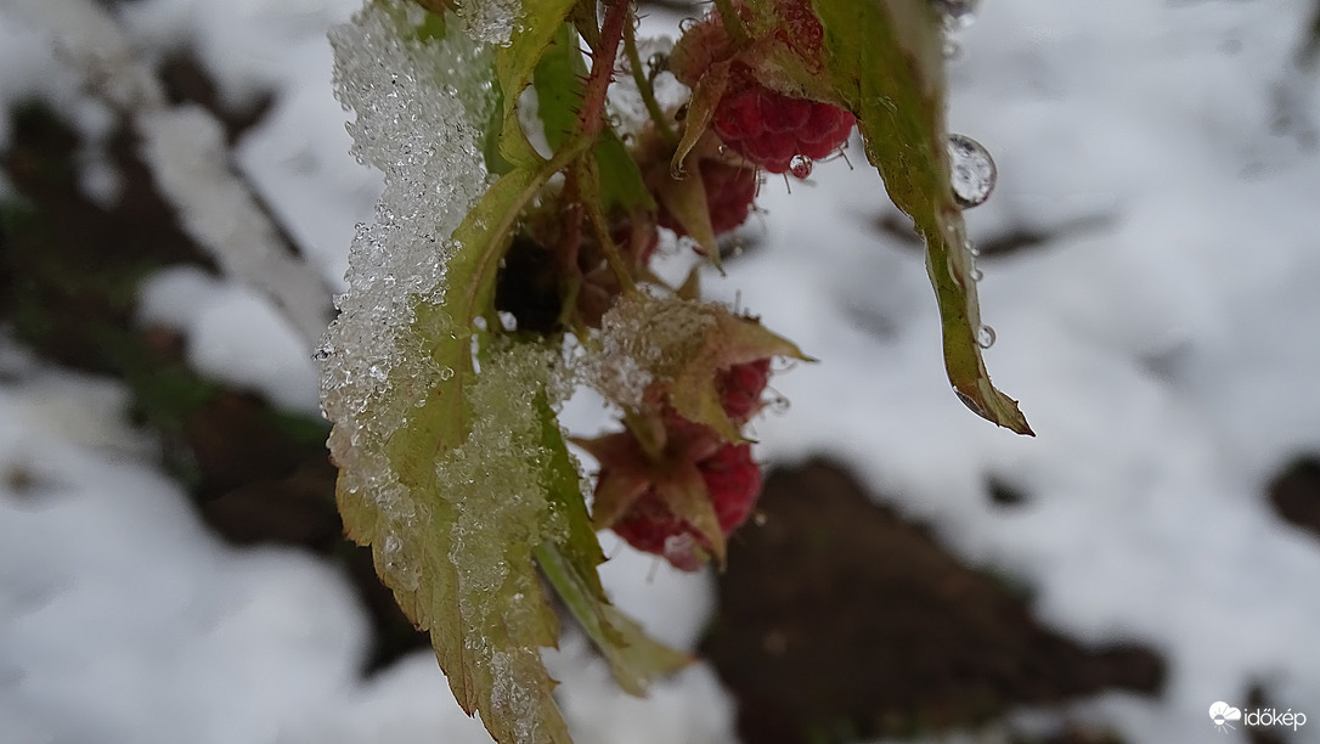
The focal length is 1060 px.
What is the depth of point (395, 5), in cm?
8.6
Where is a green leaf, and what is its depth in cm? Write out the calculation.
Pixel: (586, 580)
Edge pixels: (541, 404), (642, 692)
Size in pixels = √((642 - 541)² + (692 - 404)²) = 305 px
Real size ≈ 2.7 cm
Distance = focal length × real size / size in pixels = 1060 × 2.7 / 305 = 9.4 cm
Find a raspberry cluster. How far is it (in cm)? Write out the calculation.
Pixel: (712, 469)
Edge pixels: (653, 552), (768, 359)
Size in pixels = √((768 - 653)² + (552 - 359)²) = 225 px
Real size ≈ 2.3 cm
Distance = focal length × real size / size in pixels = 1060 × 2.3 / 225 = 10.8 cm
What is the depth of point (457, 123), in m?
0.09
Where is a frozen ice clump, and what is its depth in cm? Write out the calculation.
Pixel: (644, 343)
Edge pixels: (593, 385), (699, 303)
Size in pixels = √((699 - 593)² + (385 - 303)²) = 134 px
Real size ≈ 1.2 cm
Distance = focal length × real size / size in pixels = 1060 × 1.2 / 134 = 9.5 cm
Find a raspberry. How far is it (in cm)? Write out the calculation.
Pixel: (675, 529)
Edge pixels: (632, 546), (759, 467)
Size in pixels = √((759 - 632)² + (546 - 467)²) = 150 px
Real size ≈ 1.6 cm
Distance = focal length × real size / size in pixels = 1060 × 1.6 / 150 = 11.3 cm
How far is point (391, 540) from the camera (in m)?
0.08
